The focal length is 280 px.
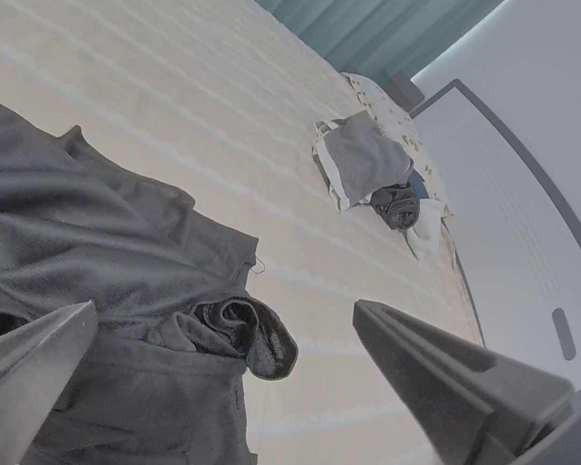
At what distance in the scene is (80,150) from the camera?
0.517ft

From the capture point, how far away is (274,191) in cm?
36.9

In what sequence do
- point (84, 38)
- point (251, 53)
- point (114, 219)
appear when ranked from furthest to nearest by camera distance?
point (251, 53) → point (84, 38) → point (114, 219)

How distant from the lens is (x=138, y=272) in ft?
0.490

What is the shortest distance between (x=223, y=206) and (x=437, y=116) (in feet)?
4.728

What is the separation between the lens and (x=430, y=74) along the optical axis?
1.506m

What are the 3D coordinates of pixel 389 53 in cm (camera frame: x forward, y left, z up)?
(149.1, -66.1, 104.0)

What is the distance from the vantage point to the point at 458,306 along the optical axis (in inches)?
33.23

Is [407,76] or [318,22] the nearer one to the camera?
[318,22]

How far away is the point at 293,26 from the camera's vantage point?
1.329 m

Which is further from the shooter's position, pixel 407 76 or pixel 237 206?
pixel 407 76

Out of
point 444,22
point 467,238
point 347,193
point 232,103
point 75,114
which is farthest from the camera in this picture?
point 444,22

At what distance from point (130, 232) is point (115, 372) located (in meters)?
0.090

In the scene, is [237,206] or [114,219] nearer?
[114,219]

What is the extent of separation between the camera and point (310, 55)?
1031 mm

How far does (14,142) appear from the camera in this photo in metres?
0.109

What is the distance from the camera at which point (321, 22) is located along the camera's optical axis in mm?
1322

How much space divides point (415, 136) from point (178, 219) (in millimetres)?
1235

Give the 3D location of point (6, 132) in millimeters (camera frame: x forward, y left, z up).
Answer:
(104, 166, 52)

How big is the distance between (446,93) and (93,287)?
1.708 m

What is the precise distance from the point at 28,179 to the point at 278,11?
5.390ft

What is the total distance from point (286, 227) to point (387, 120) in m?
0.872

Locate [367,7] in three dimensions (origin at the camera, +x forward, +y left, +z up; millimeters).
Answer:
(1256, -499, 1197)
